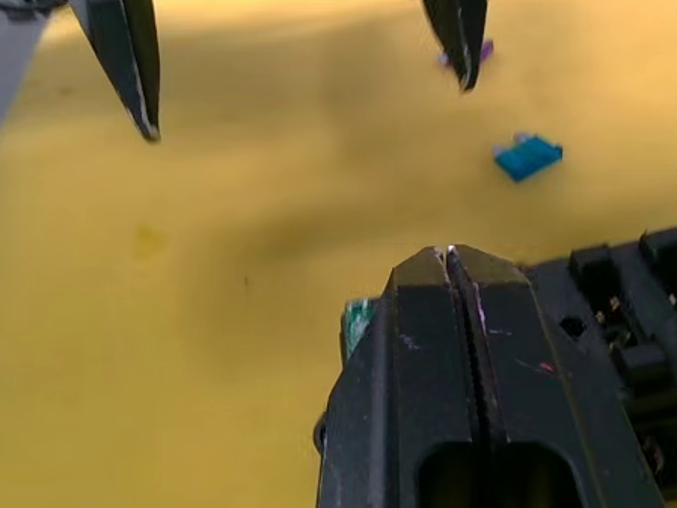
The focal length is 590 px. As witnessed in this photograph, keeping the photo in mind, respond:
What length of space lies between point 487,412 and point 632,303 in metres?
0.085

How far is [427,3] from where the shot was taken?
0.170 m

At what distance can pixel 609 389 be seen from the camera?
64mm

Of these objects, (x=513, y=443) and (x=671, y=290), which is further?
(x=671, y=290)

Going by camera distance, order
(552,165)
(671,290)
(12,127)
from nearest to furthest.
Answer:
(671,290)
(552,165)
(12,127)

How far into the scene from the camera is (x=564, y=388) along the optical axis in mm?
62

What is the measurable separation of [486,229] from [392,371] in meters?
0.134

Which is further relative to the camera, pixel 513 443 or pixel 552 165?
pixel 552 165

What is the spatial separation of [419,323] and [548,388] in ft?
0.054

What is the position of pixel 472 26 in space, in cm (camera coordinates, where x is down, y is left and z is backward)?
(-6.0, -3.6, -15.0)

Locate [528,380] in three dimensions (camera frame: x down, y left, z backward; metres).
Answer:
(0.014, -0.021, -0.063)

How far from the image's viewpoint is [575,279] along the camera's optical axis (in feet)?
0.435

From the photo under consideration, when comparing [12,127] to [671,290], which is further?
[12,127]

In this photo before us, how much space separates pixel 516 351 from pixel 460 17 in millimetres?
112

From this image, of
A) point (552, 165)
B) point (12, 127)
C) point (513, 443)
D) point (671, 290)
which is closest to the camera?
point (513, 443)

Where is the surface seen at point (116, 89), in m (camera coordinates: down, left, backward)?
(-0.039, 0.053, -0.143)

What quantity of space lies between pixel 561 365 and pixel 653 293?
0.264 feet

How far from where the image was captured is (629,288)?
13.2cm

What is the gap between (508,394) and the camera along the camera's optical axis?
62 mm

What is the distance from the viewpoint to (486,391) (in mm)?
63

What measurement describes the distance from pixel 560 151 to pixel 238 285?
0.120 metres

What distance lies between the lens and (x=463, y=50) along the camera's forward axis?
15.0 centimetres

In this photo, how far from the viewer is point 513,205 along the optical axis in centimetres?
19.5
